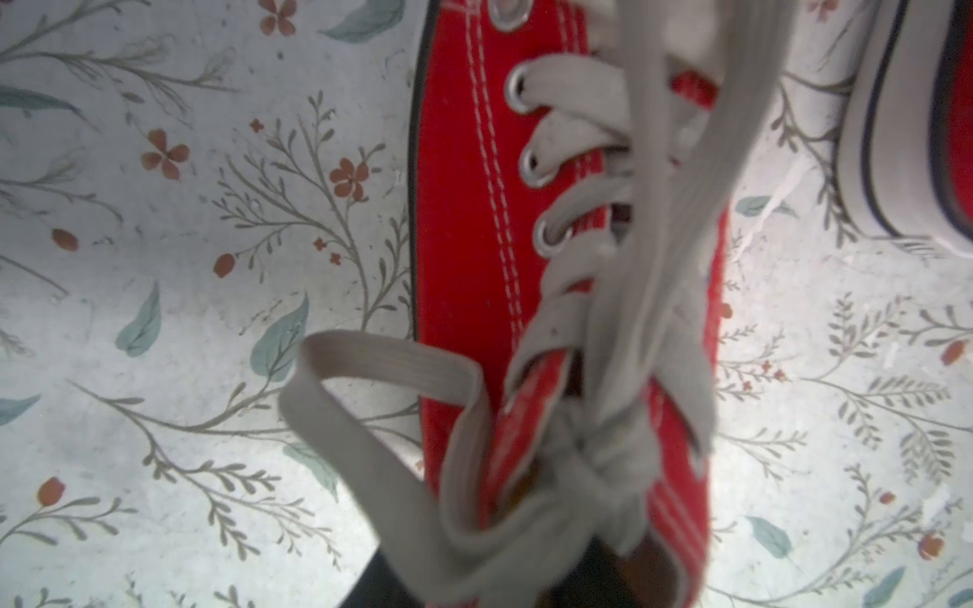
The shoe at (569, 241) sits 0.07 m from the gripper's fingertips.
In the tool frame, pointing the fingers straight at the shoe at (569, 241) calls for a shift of 0.02 m to the right and 0.07 m up.
